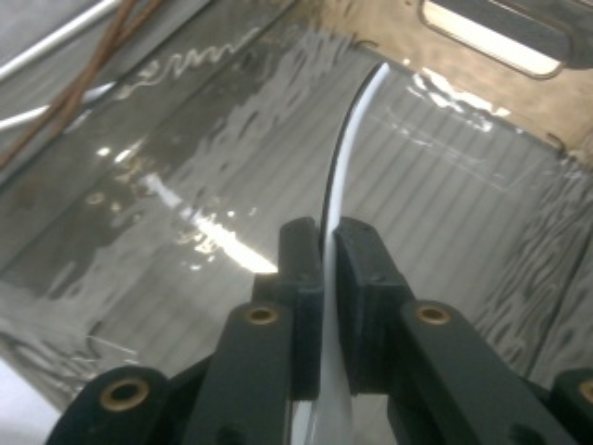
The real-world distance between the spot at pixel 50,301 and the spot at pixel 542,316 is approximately 18.2 centimetres.
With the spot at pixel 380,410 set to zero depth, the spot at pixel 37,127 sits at 5.5 centimetres.
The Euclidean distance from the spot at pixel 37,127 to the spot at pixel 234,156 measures 12.3 centimetres.
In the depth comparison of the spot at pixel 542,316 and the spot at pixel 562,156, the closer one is the spot at pixel 542,316.
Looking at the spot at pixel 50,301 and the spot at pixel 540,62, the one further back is the spot at pixel 540,62.
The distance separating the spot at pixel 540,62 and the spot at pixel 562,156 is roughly 5.9 centimetres.
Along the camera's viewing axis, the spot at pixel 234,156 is 22.5 centimetres out.
